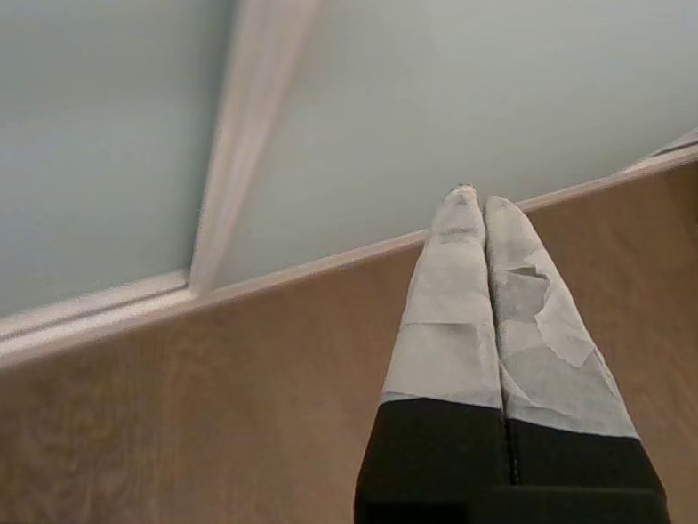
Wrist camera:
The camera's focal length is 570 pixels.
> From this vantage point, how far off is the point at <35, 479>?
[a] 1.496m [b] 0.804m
[b]
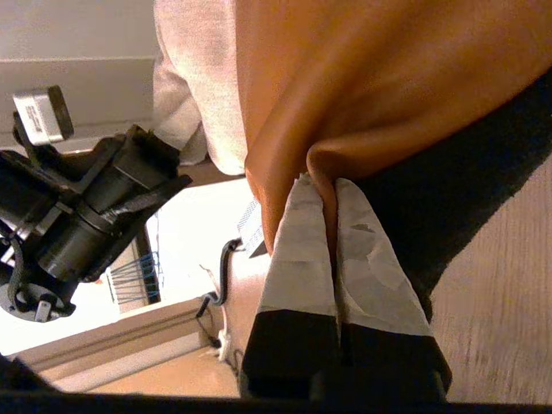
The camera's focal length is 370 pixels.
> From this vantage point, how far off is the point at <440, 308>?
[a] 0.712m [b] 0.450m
[b]
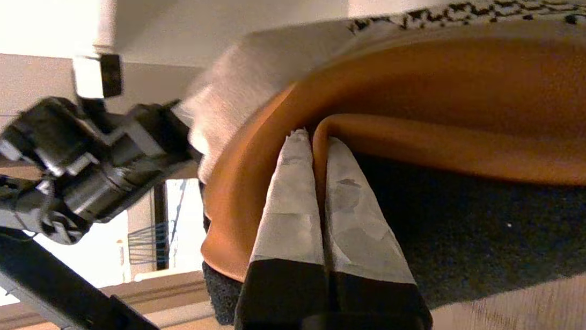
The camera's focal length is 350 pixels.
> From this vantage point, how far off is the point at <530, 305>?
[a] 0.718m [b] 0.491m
[b]
